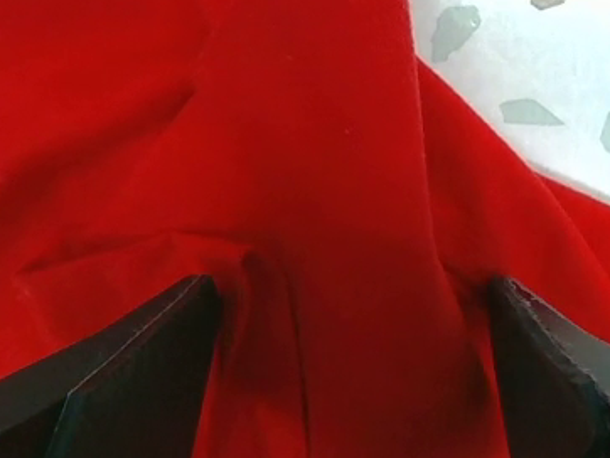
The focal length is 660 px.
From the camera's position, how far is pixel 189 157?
151 mm

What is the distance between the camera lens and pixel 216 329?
15.7cm

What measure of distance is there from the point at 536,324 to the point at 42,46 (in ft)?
0.40

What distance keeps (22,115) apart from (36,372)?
0.259 ft

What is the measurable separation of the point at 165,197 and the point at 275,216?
0.03 m

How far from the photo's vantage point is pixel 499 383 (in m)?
0.14

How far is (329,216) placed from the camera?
14.0 cm

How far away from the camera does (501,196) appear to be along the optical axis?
145 mm

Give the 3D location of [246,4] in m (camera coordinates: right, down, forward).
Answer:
(-0.012, -0.047, 0.136)

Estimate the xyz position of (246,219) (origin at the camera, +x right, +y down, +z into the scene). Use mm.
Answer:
(-13, -2, 150)

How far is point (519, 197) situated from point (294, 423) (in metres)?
0.08

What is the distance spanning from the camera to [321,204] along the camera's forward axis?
14.0 cm

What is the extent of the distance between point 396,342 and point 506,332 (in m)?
0.03

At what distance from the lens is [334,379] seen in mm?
154

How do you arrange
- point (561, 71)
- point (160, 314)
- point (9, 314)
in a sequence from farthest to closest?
point (9, 314)
point (561, 71)
point (160, 314)

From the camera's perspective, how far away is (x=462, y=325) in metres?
0.15

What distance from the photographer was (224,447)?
166 millimetres

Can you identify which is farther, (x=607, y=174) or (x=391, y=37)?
(x=607, y=174)

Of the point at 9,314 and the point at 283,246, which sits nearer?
the point at 283,246

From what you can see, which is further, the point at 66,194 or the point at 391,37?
the point at 66,194

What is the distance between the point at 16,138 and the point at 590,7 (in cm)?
13.5

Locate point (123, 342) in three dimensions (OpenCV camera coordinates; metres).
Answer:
(-0.028, 0.018, 0.108)

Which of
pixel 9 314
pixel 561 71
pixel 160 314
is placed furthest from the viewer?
pixel 9 314
